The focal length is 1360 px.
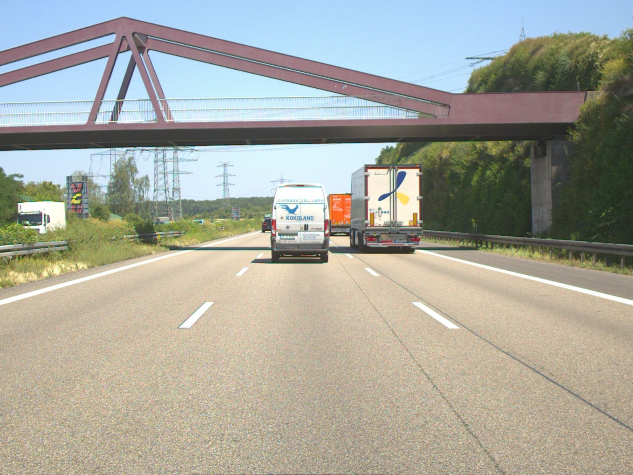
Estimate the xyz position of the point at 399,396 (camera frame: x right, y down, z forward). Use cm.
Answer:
(71, 136, 1170)

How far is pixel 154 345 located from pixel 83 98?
171 ft

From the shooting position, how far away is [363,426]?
1010cm

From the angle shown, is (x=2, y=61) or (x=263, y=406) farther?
(x=2, y=61)

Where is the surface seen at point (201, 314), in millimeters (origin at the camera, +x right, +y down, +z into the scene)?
(-1832, 1211, 21481)

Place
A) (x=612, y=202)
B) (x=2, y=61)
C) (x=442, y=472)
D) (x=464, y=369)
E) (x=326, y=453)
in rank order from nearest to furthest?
(x=442, y=472)
(x=326, y=453)
(x=464, y=369)
(x=612, y=202)
(x=2, y=61)

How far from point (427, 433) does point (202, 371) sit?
14.1 feet

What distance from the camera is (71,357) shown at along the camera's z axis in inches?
584

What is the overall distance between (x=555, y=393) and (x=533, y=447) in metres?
2.83

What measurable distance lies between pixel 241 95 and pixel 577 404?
2225 inches

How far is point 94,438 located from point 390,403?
2.89 metres

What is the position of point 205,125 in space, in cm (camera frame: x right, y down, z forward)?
(-544, -548, 6671)

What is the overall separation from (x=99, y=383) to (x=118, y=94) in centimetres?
5599

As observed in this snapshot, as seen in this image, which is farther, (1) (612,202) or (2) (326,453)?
(1) (612,202)

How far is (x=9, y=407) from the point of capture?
35.7 ft

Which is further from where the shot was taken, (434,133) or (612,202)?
(434,133)

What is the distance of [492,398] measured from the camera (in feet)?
38.3

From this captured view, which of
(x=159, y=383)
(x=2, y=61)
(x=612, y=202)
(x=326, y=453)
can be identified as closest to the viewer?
(x=326, y=453)

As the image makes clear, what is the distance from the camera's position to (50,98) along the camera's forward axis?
2625 inches

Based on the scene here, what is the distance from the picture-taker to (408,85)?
2630 inches

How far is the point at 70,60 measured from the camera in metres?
73.2

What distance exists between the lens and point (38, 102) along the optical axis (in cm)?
6703

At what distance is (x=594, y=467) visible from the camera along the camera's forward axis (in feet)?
27.7
